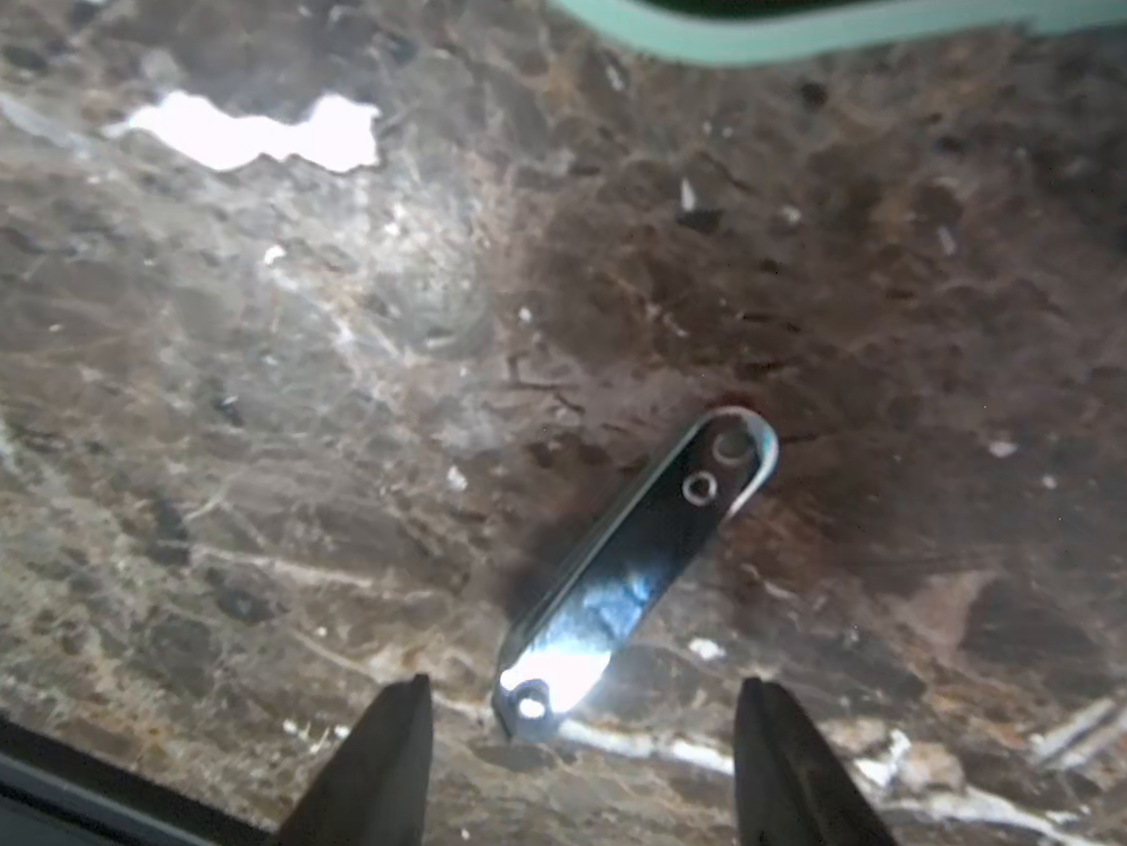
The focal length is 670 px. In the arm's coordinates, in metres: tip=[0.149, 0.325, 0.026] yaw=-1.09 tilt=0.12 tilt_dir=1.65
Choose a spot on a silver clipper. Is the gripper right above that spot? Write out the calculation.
Silver clipper: at (642, 562)
Where the gripper would land: (587, 682)
Gap right in the picture ≈ 0.007 m
Gap up in the picture ≈ 0.019 m
Picture right, in the arm's axes = (cos(yaw), sin(yaw)) = (cos(-1.09), sin(-1.09)) = (0.462, -0.887)
Picture up, in the arm's axes = (-sin(yaw), cos(yaw)) = (0.887, 0.462)
Move = gap right · picture right + gap up · picture up = 0.007 · (0.462, -0.887) + 0.019 · (0.887, 0.462) = (0.020, 0.003) m
Goal = tip + move = (0.149, 0.325) + (0.020, 0.003) = (0.169, 0.328) m
Length of the move = √(0.020² + 0.003²) = 0.02022 m
Lined up (within 0.02 m)? 0.02022 ≥ 0.02, so no
